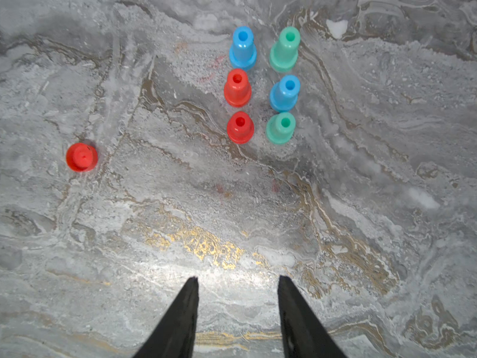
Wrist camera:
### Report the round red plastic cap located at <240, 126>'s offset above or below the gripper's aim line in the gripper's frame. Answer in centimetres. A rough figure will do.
up by 5 cm

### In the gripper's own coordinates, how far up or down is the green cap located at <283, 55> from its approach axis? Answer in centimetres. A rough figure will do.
up by 10 cm

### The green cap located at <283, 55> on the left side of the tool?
no

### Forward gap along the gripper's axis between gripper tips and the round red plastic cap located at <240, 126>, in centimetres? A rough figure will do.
11 cm

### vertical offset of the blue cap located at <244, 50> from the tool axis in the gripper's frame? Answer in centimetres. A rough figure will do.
up by 10 cm

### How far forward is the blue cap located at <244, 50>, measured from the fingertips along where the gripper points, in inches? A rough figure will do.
5 in

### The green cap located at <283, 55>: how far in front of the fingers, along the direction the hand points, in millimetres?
138 mm

